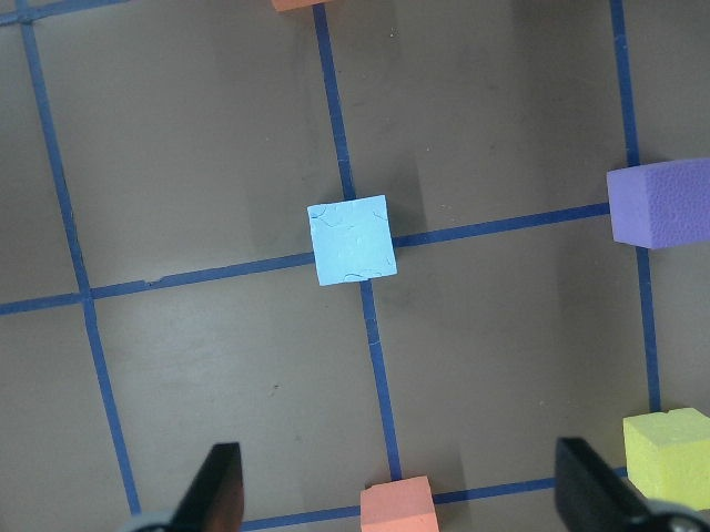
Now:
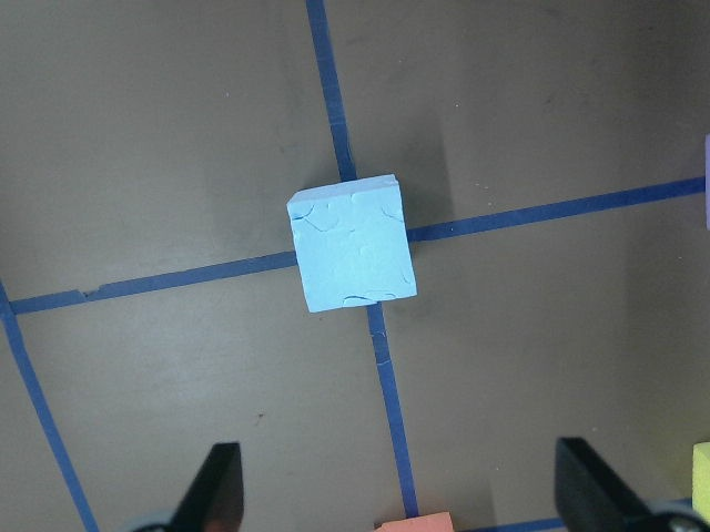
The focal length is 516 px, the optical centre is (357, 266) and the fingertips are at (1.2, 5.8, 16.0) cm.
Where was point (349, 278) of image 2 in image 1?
[349, 260]
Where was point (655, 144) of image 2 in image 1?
[570, 178]
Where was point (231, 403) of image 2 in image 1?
[253, 376]
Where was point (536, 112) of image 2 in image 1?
[484, 155]
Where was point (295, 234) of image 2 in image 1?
[312, 228]
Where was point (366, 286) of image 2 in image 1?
[361, 266]
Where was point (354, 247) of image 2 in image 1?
[353, 238]
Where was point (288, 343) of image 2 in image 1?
[301, 325]
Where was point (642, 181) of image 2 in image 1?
[563, 204]
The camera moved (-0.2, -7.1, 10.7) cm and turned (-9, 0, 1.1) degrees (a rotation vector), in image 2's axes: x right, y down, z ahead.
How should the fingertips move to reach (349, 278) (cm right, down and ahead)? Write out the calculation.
Same point in image 1: (349, 260)
Lens distortion: small
Without the rotation = (349, 260) rotated by (9, 0, -1.1) degrees = (348, 178)
Parallax in y = 178 - 278 = -100 px
Pixels from centre = 178 - 266 = -88 px
Depth = (focal length · move down - pixels from centre · move ahead) / parallax = (516 · (-7.1) - (-88) · 10.7) / (-100) = (-3663.6 - (-941.6)) / (-100) = -2722 / (-100) = 27.2 cm
Right of the camera = (x - centre x) · depth / focal length = (349 - 357) · 27.2 / 516 = -0.4 cm
Down from the camera = (y - centre y) · depth / focal length = (278 - 266) · 27.2 / 516 = 0.6 cm
Offset = (right, down, depth) - fingertips = (-0.4, 0.6, 27.2) - (1.2, 5.8, 16.0) = (-1.6, -5.2, 11.2) cm
If I closed now, would that point be between the fingertips? no
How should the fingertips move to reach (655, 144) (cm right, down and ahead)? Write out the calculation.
Same point in image 1: (570, 178)
Lens distortion: small
Without the rotation = (570, 178) rotated by (9, 0, -1.1) degrees = (576, 87)
Parallax in x = 576 - 655 = -79 px
Pixels from centre = 576 - 357 = 219 px
Depth = (focal length · move right - pixels from centre · move ahead) / parallax = (516 · (-0.2) - 219 · 10.7) / (-79) = (-103.2 - 2343.3) / (-79) = -2446.5 / (-79) = 31.0 cm
Right of the camera = (x - centre x) · depth / focal length = (655 - 357) · 31.0 / 516 = 17.9 cm
Down from the camera = (y - centre y) · depth / focal length = (144 - 266) · 31.0 / 516 = -7.3 cm
Offset = (right, down, depth) - fingertips = (17.9, -7.3, 31.0) - (1.2, 5.8, 16.0) = (16.7, -13.1, 15.0) cm
If I closed now, would that point be between the fingertips? no
